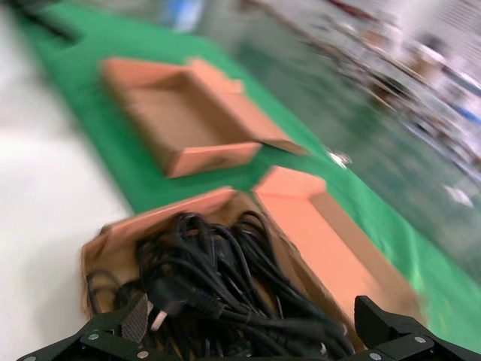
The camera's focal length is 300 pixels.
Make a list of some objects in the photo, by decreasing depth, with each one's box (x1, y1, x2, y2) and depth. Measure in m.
- open cardboard box: [102, 58, 306, 177], 0.578 m
- open cardboard box: [81, 168, 423, 350], 0.450 m
- black power cable: [87, 211, 353, 361], 0.267 m

